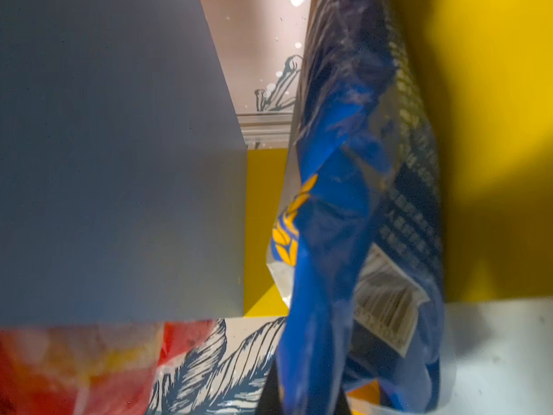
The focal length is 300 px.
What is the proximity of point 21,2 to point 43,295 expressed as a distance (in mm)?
70

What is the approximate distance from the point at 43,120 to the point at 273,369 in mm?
88

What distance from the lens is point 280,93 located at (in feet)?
1.80

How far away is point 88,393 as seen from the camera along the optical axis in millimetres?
109

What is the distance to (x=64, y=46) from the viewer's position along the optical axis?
9.2 centimetres

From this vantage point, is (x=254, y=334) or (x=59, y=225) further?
(x=254, y=334)

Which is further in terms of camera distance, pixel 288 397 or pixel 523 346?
pixel 523 346

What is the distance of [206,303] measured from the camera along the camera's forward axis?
22.8cm

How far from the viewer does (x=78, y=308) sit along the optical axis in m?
0.10

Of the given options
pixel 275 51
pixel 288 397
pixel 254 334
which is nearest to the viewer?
pixel 288 397

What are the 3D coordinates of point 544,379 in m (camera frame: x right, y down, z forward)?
(0.074, 0.044, 0.081)

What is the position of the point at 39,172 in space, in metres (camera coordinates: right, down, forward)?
(-0.062, -0.009, 0.085)

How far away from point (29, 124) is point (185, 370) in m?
0.52

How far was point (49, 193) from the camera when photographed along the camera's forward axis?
88 mm

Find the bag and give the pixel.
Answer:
(340, 217)

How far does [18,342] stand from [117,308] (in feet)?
0.10

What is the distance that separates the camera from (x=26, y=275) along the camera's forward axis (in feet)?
0.27

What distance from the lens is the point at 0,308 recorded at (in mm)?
75
